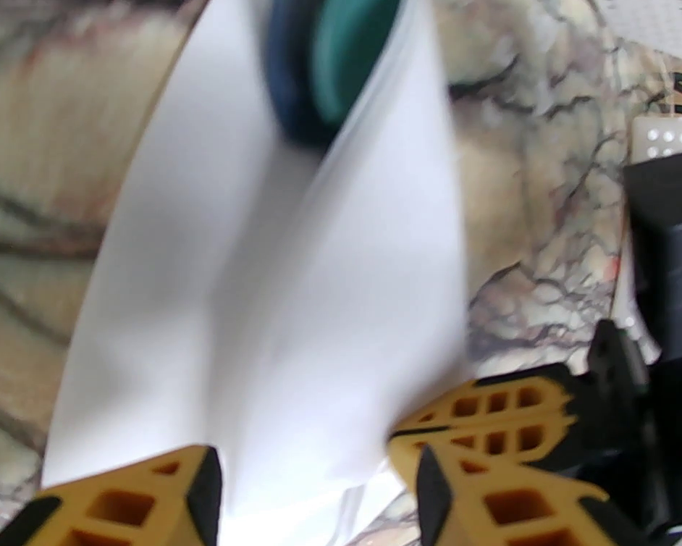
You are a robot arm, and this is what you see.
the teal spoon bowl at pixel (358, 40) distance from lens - 11.1 cm
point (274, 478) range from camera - 13.8 cm
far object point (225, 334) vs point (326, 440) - point (326, 440)
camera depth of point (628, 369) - 14.5 cm
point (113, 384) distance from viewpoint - 10.2 cm
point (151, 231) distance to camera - 10.1 cm
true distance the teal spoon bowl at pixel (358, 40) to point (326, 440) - 11.7 cm
